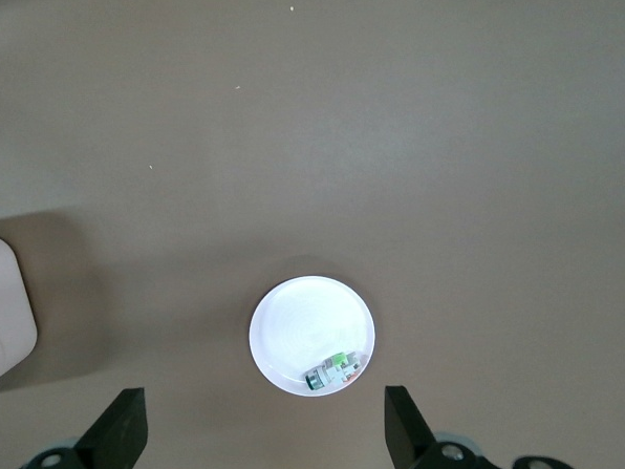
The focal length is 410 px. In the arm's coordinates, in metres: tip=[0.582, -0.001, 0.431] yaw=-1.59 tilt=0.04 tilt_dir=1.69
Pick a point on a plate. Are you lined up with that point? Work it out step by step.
Plate: pixel (311, 318)
Where the gripper would land: (292, 251)
Error right in the image: about 0.028 m
Error up in the image: about -0.100 m
Image right, in the arm's axes = (cos(yaw), sin(yaw)) = (cos(-1.59), sin(-1.59)) = (-0.019, -1.000)
Image up, in the arm's axes = (-sin(yaw), cos(yaw)) = (1.000, -0.019)
Move = error right * image right + error up * image up = 0.028 * (-0.019, -1.000) + (-0.100) * (1.000, -0.019) = (-0.101, -0.026) m
New position = tip + move = (0.582, -0.001) + (-0.101, -0.026) = (0.481, -0.027) m
Distance to move = sqrt((-0.101)^2 + (-0.026)^2) = 0.104 m
Lined up (within 0.02 m)? 0.104 >= 0.02, so no
